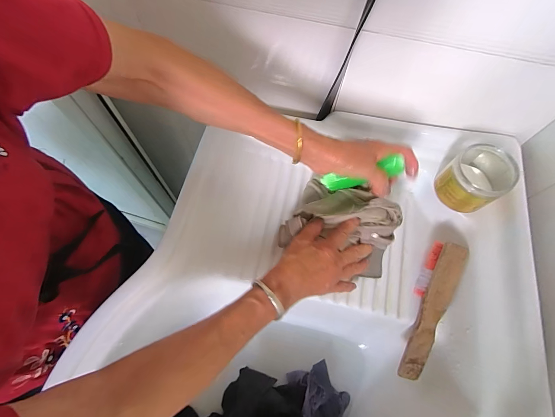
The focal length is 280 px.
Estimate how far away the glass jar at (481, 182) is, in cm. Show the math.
Endpoints: (440, 201), (510, 155)
Real span ≈ 12.8 cm
Span in pixels = √((510 − 440)² + (201 − 155)²) = 84 px
Depth = focal length × real span / span in pixels = 280 × 12.8 / 84 = 42.7 cm
